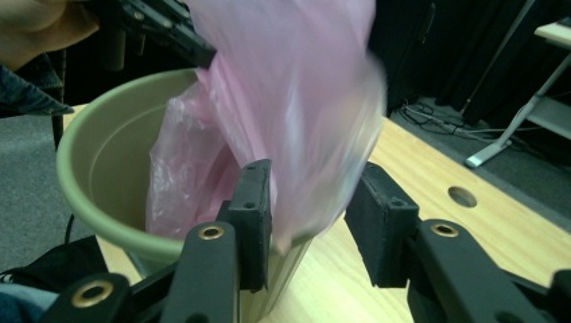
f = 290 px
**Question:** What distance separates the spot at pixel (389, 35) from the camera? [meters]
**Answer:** 1.60 m

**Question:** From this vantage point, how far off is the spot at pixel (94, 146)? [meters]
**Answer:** 0.22 m

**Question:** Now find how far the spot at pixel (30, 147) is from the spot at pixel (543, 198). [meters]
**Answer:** 2.56 m

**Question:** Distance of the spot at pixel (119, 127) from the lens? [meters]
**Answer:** 0.25 m

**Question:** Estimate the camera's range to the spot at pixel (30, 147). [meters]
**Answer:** 1.31 m

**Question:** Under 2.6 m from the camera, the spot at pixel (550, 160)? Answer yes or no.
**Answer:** yes

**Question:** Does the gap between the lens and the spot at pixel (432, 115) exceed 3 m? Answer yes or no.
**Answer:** no

